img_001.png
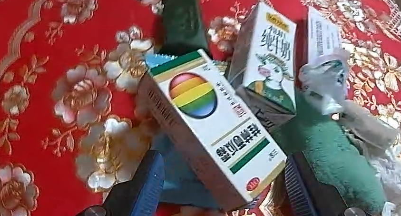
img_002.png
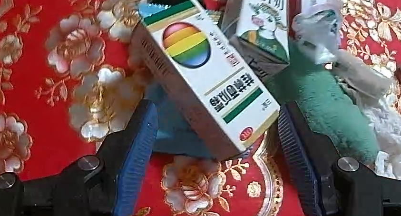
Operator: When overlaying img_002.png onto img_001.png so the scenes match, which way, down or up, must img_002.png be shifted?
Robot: down
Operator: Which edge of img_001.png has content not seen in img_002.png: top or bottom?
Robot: top
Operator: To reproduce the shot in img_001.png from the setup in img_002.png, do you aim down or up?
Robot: up
